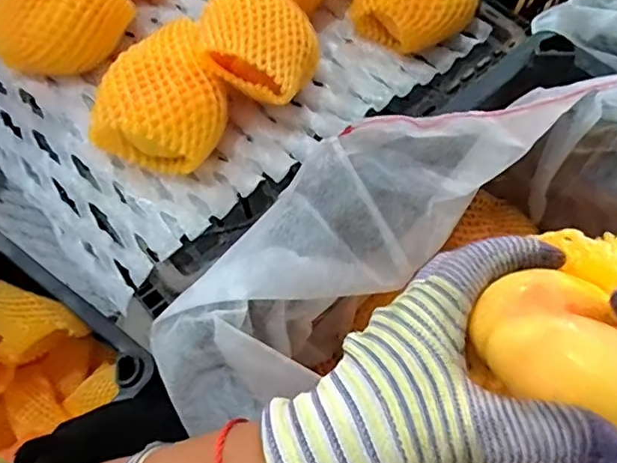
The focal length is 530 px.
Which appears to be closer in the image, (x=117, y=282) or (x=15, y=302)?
(x=117, y=282)

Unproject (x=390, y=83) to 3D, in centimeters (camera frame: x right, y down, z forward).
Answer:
(6.5, -11.7, 42.1)

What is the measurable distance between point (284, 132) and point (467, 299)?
0.732 feet

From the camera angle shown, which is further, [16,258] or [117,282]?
[16,258]

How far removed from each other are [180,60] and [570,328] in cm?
30.4

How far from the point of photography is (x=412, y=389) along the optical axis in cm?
20.6

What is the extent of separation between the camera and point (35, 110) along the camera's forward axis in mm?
424

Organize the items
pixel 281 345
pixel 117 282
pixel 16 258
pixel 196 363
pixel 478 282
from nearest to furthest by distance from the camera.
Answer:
1. pixel 478 282
2. pixel 196 363
3. pixel 281 345
4. pixel 117 282
5. pixel 16 258

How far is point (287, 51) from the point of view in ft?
1.220

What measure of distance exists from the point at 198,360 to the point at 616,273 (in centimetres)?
20.6

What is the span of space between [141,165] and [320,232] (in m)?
0.156

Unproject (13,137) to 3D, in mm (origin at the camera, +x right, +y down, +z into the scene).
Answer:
(-227, -72, 414)

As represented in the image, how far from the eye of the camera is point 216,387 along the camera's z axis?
0.291 m

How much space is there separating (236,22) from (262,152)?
9.1 centimetres

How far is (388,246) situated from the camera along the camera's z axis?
331 mm

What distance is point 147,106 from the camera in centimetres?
35.7

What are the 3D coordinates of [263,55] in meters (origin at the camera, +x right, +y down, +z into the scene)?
(-0.030, -0.119, 0.361)

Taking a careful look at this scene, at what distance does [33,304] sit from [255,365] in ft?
1.397

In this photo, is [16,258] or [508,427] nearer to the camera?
[508,427]

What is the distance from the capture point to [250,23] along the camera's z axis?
1.204 feet

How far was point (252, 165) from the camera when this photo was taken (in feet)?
1.289

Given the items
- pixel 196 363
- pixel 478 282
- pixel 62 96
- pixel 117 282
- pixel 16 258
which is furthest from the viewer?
pixel 16 258

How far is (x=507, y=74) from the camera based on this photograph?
14.66 inches
